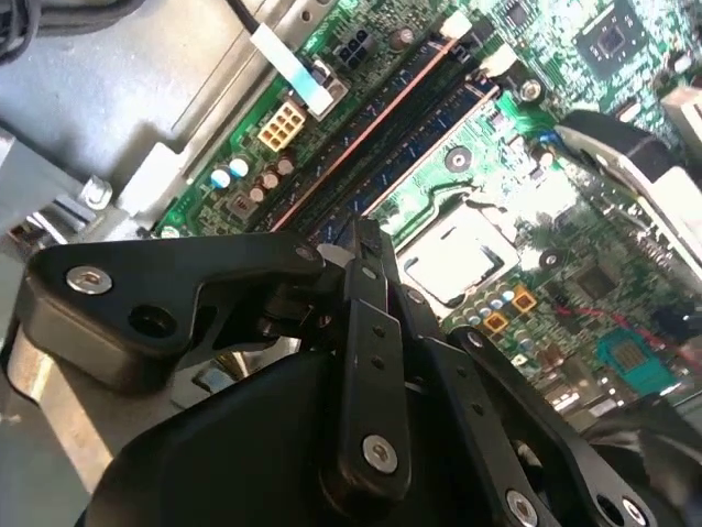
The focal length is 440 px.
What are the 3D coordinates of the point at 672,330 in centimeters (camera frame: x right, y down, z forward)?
(17.2, 3.6, 23.0)

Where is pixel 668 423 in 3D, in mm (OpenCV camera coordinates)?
(141, 71, 191)

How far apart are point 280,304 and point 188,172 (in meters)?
0.121

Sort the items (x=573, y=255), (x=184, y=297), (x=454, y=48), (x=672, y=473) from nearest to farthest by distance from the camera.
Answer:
(x=184, y=297) → (x=454, y=48) → (x=672, y=473) → (x=573, y=255)

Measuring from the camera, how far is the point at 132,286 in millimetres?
72

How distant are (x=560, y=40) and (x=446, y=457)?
0.546 ft

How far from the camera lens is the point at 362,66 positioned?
6.68 inches

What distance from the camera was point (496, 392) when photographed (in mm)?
103

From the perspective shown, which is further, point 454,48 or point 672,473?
point 672,473

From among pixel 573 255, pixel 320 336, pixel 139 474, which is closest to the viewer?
pixel 139 474

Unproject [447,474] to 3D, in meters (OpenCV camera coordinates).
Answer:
(0.016, 0.036, 0.073)

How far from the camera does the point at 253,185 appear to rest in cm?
18.9

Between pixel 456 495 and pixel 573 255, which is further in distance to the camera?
pixel 573 255

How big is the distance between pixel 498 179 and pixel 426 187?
3.3 centimetres

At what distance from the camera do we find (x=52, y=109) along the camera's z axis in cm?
19.4

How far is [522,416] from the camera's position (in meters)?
0.097

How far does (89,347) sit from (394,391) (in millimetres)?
49

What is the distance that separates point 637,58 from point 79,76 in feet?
0.766

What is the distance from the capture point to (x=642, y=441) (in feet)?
0.640

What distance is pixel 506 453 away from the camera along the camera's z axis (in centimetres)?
7.4

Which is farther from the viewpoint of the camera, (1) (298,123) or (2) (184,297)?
(1) (298,123)

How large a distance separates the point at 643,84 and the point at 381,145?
110 millimetres

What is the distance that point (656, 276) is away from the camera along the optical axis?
22.9 cm
